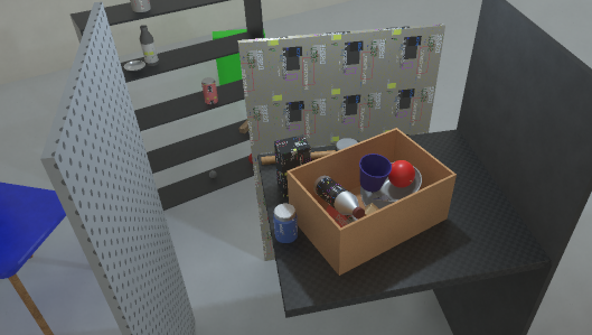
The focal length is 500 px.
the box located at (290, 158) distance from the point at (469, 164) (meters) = 0.61
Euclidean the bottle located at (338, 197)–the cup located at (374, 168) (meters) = 0.16
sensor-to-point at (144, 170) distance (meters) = 1.58
